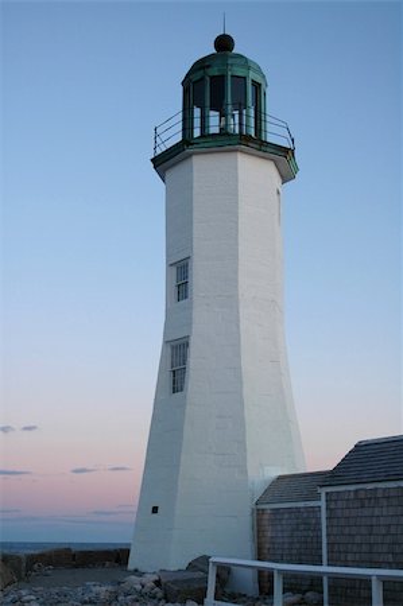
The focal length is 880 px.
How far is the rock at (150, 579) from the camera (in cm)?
1864.1
